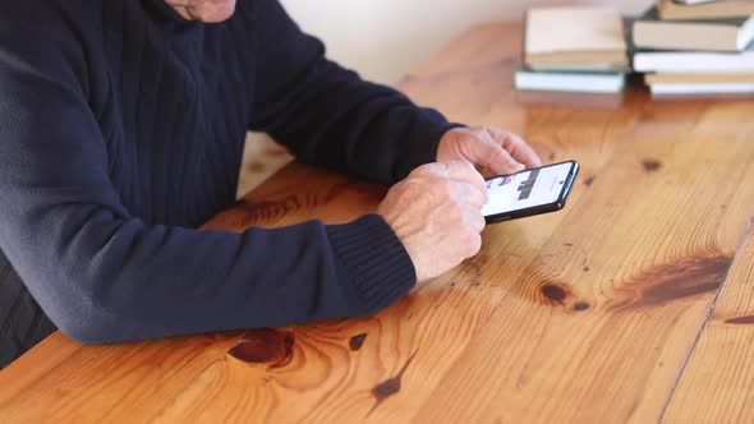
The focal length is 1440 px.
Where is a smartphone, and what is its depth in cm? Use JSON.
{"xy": [529, 192], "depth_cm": 159.5}
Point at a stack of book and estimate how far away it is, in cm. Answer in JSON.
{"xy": [574, 50], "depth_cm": 199.8}
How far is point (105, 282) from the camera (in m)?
1.43
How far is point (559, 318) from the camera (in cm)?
143.8
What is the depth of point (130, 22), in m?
1.60
